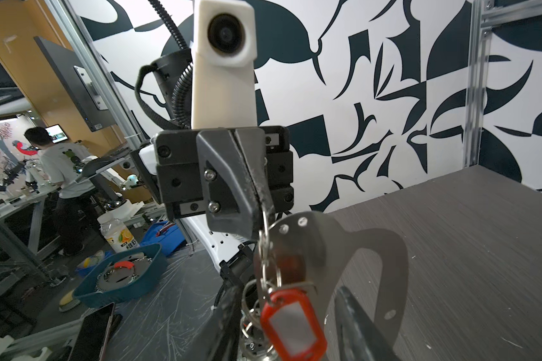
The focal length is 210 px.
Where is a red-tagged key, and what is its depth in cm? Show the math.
Position in the image: (289, 322)
Opposite edges: (268, 339), (316, 318)
Apparent size = √((316 - 268)² + (339 - 318)²) = 52 px
Real size ≈ 2.3 cm
Distance = focal length · real size / apparent size = 210 · 2.3 / 52 = 9.3 cm
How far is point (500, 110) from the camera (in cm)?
63.0
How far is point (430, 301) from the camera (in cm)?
40.9
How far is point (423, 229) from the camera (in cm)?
55.4
